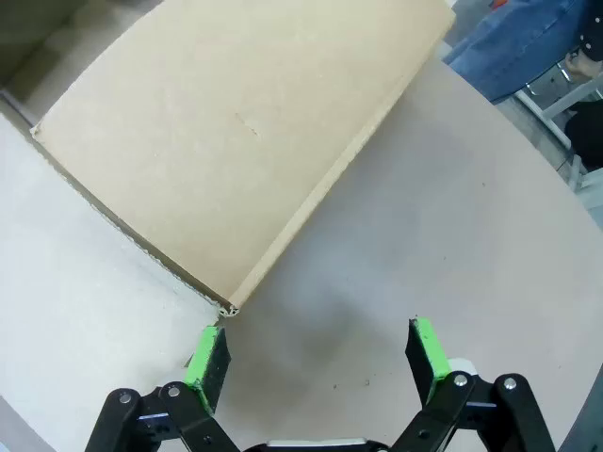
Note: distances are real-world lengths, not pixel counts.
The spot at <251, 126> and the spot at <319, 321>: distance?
16.0 centimeters.
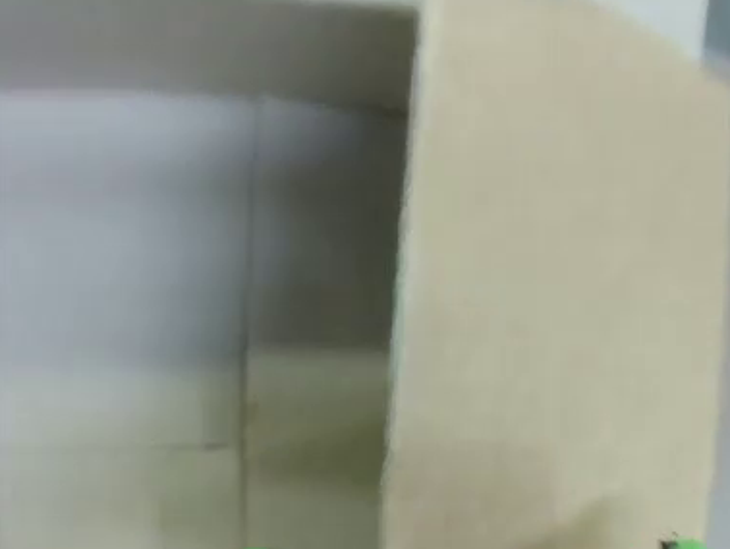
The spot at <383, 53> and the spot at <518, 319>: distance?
9.8 centimeters.
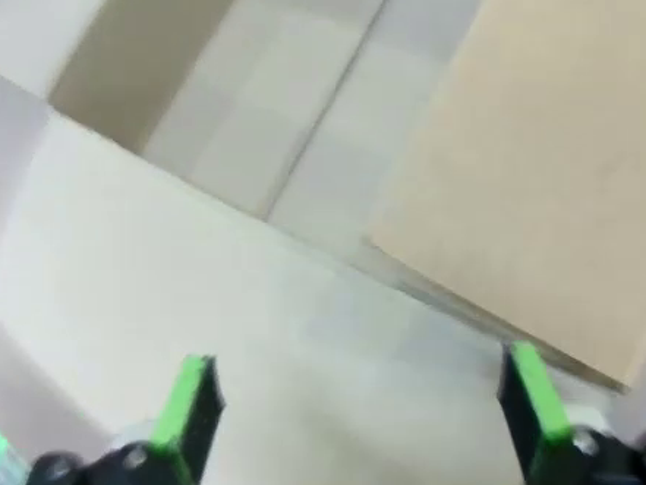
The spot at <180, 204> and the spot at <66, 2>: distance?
17.6 centimeters.
